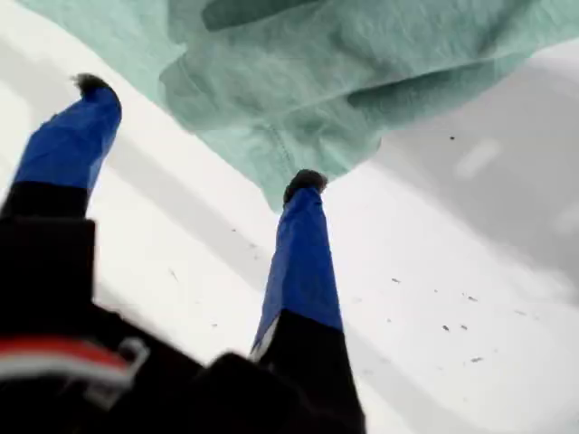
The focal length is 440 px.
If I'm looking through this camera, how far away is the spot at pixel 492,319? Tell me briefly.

Roughly 21 centimetres.

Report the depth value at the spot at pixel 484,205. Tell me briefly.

Roughly 17 centimetres.

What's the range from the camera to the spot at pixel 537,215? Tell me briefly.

Around 17 centimetres.

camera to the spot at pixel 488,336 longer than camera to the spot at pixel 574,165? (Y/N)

Y

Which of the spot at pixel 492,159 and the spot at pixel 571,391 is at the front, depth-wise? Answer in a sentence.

The nearer one is the spot at pixel 492,159.

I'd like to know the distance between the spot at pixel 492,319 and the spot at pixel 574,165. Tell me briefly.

Approximately 9 centimetres.

